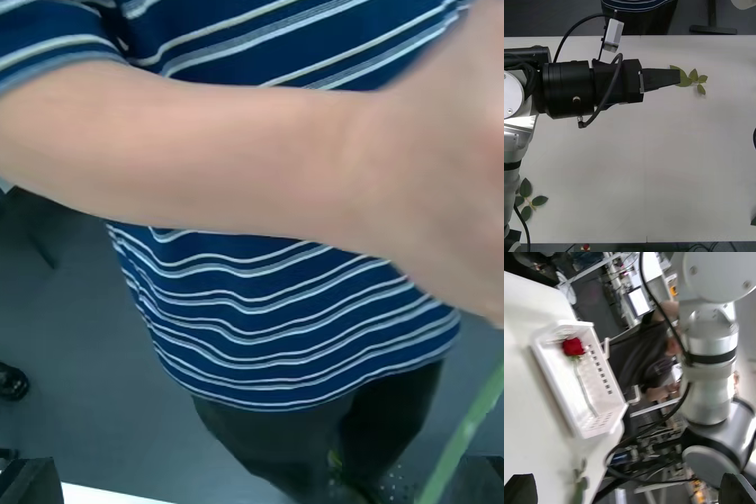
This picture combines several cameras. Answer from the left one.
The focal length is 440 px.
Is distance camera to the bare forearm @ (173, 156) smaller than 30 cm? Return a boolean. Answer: True
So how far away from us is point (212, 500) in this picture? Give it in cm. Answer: 116.3 cm
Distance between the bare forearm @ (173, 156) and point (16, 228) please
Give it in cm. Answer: 256.5 cm
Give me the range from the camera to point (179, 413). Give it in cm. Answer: 137.1 cm
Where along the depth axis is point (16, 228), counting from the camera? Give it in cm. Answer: 242.4 cm
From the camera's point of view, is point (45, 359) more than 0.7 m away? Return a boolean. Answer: True
